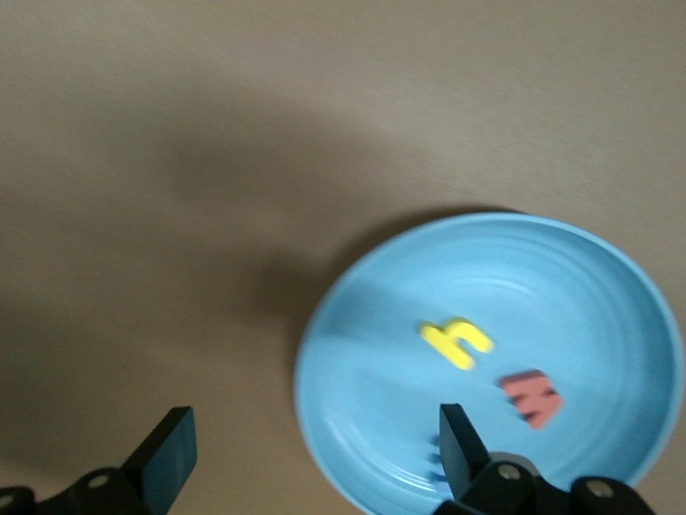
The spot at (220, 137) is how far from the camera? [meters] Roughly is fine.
0.21 m
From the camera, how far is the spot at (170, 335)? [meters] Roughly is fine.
0.24 m
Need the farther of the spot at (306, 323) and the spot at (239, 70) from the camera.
the spot at (306, 323)
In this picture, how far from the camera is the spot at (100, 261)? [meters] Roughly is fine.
0.23 m
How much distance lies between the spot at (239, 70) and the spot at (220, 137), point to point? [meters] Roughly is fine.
0.03 m
